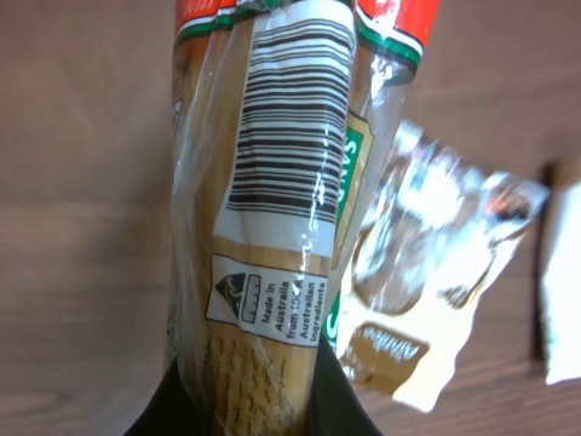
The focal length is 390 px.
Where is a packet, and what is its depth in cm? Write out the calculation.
Pixel: (449, 217)
Edges: (366, 385), (471, 166)
Apparent size = √((471 − 366)² + (385 − 166)²) = 243 px
Actual size ≈ 22.7 cm
Distance from the camera = focal length × actual size ÷ apparent size = 390 × 22.7 ÷ 243 = 36.4 cm
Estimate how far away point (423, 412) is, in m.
0.374
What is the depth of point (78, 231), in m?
0.348
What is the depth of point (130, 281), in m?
0.351
